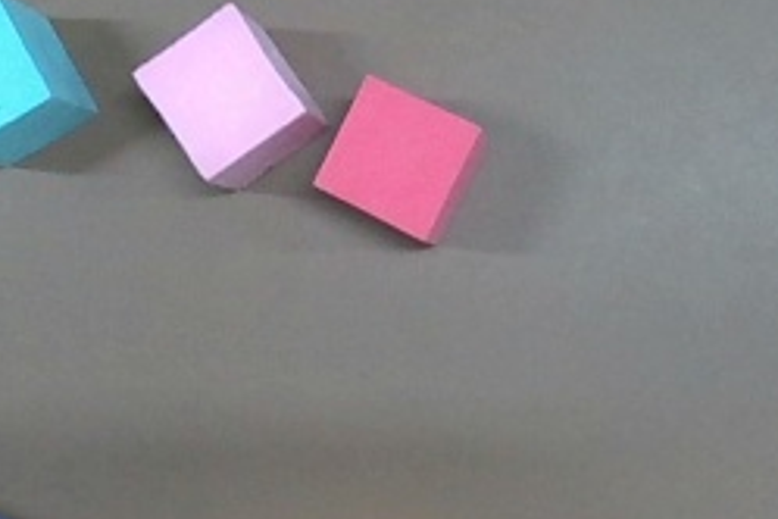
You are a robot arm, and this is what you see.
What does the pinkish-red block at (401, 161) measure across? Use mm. Around 63 mm.
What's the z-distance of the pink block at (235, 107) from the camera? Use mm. Around 571 mm.
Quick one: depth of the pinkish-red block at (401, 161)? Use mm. Around 568 mm.
